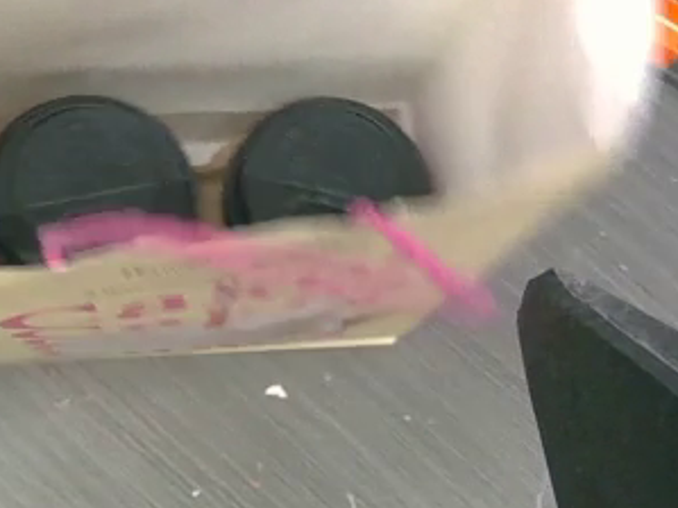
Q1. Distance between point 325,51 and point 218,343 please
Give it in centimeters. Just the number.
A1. 15.8

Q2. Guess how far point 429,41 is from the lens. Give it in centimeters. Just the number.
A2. 39.7

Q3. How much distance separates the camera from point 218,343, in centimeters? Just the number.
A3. 48.0

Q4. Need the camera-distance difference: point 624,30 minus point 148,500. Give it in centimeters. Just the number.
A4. -20.4

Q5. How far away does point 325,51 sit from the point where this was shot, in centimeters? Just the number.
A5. 40.2

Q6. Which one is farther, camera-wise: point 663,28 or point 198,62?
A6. point 663,28

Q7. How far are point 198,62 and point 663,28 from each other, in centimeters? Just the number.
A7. 30.7

